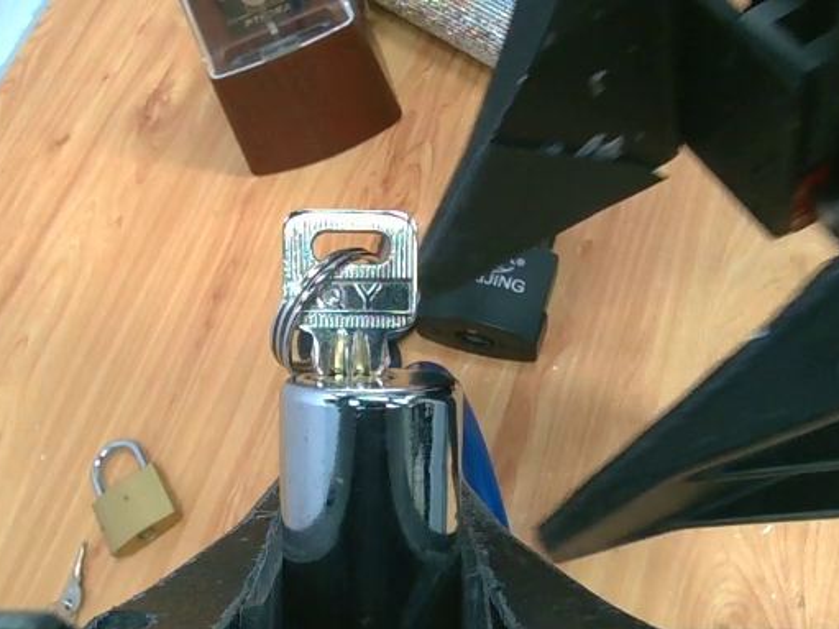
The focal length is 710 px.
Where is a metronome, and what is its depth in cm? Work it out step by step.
Pixel: (289, 82)
Opposite edges: (215, 95), (371, 35)
Apparent size = √((371 − 215)² + (95 − 35)²) = 167 px
Actual size ≈ 8.5 cm
Depth = focal length × actual size / apparent size = 710 × 8.5 / 167 = 36.1 cm
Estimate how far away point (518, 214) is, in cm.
18.1
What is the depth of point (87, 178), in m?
0.449
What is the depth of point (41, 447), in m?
0.380
